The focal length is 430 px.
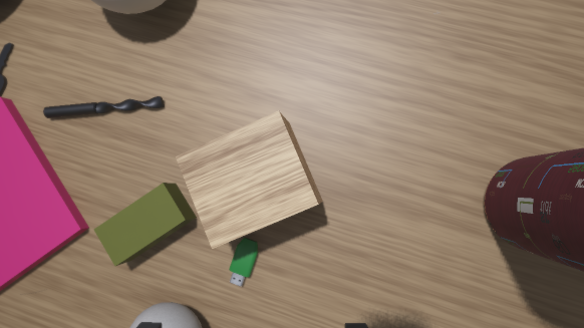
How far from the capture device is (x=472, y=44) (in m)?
0.257

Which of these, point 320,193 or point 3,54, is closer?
point 320,193

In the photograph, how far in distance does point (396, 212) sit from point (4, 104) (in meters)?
0.260

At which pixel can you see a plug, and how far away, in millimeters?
(243, 261), 261 millimeters

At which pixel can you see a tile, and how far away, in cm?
(12, 202), 27.7 cm

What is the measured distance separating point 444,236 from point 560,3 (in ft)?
0.496

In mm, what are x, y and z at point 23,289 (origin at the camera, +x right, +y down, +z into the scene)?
(-177, 83, 283)

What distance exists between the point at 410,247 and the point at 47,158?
0.240 metres

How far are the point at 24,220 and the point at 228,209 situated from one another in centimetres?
14.8

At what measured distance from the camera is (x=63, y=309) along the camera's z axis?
279 mm

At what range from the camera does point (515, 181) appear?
210mm

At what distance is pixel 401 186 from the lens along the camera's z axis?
0.845 ft

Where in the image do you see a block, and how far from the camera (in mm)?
[248, 179], 223 mm

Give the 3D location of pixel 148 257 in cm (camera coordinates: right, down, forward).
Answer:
(-9.2, 5.9, 27.4)

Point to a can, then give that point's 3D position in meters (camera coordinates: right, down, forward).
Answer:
(557, 207), at (0.100, 0.016, 0.163)

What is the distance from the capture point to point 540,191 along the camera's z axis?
0.179 meters

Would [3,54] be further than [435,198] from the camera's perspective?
Yes

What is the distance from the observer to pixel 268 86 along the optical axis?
27.0cm

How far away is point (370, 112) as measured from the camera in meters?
0.262

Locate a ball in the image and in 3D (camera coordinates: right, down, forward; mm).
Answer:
(174, 325), at (-64, 88, 234)

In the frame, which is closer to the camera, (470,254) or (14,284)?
(470,254)

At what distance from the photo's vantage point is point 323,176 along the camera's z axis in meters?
0.263
